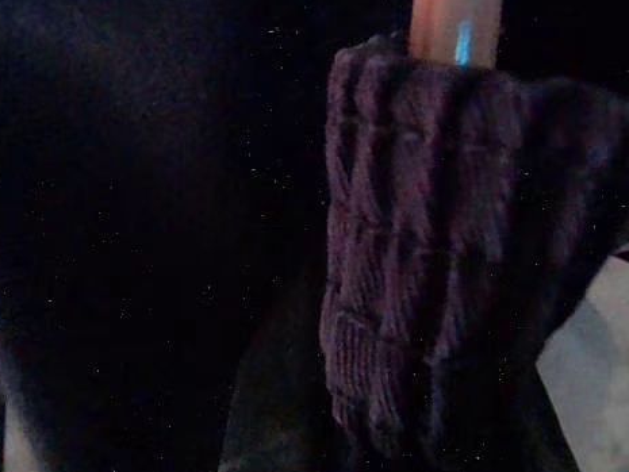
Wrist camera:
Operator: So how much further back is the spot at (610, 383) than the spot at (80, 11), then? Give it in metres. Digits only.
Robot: 0.543
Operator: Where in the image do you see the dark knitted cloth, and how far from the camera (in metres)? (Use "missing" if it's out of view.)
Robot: (434, 267), 0.055 m
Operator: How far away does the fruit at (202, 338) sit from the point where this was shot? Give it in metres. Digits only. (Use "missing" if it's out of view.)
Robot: missing
